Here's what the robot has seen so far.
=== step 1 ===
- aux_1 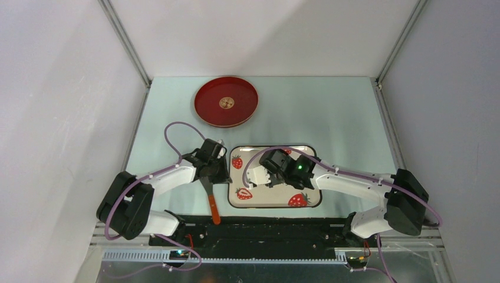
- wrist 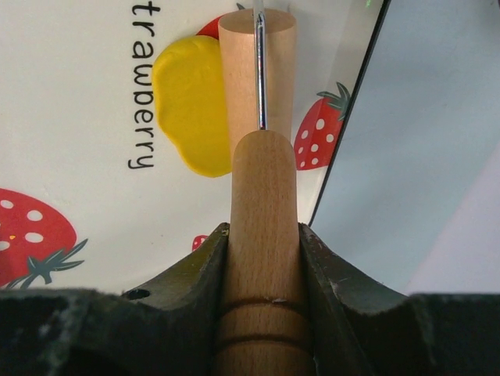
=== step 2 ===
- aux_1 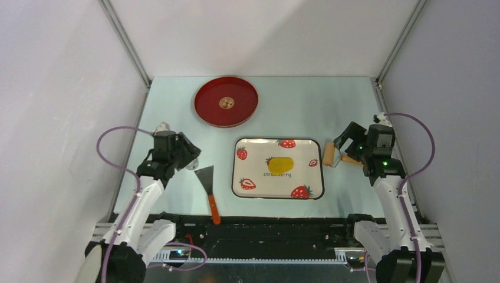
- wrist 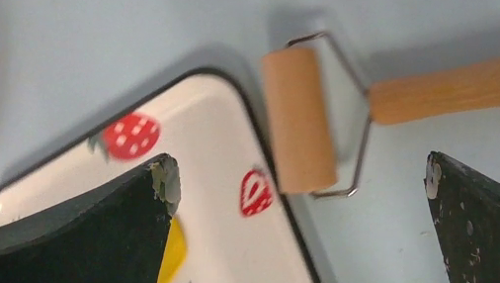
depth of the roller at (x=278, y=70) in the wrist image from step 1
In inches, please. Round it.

7 inches

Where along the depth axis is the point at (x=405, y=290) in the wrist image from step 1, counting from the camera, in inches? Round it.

29 inches

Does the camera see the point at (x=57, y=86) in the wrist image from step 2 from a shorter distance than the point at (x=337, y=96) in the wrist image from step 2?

Nope

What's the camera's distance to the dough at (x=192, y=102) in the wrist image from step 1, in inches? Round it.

8 inches

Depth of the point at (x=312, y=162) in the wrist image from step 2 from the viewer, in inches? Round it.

11 inches

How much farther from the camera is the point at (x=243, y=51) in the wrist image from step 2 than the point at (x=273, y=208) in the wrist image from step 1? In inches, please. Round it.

8 inches

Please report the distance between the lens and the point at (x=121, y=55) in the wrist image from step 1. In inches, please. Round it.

7 inches

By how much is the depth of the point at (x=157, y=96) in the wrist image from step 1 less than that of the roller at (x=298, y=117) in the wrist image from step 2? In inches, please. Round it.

3 inches

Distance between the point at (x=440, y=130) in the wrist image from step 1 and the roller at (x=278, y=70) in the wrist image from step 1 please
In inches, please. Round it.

13 inches

